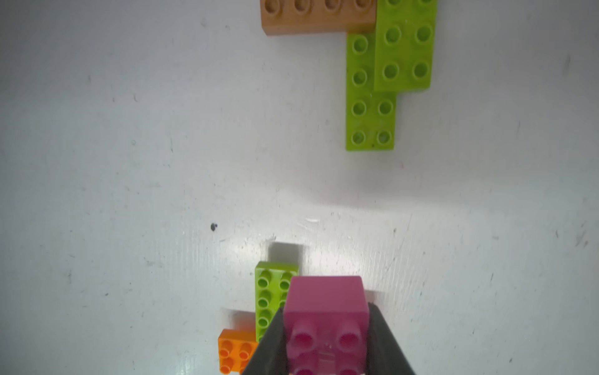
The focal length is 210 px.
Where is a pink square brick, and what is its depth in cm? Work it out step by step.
Position in the image: (325, 311)
Endpoints: (284, 325), (368, 325)
Size in the image = 368 − 284 = 84 px
Physical size ≈ 3.1 cm
Depth = focal length × physical size ÷ size in the image = 210 × 3.1 ÷ 84 = 7.8 cm
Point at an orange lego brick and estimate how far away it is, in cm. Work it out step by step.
Position in the image: (288, 16)
Endpoints: (261, 17), (375, 17)
Size in the image = 375 − 261 = 114 px
Physical size ≈ 6.4 cm
Depth = focal length × physical size ÷ size in the image = 210 × 6.4 ÷ 114 = 11.8 cm
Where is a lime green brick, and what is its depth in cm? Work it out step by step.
Position in the image: (406, 18)
Endpoints: (376, 44), (433, 46)
Size in the image = √((433 − 376)² + (46 − 44)²) = 57 px
Physical size ≈ 3.1 cm
Depth = focal length × physical size ÷ size in the image = 210 × 3.1 ÷ 57 = 11.4 cm
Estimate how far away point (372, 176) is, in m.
0.154
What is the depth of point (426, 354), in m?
0.184
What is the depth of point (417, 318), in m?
0.177
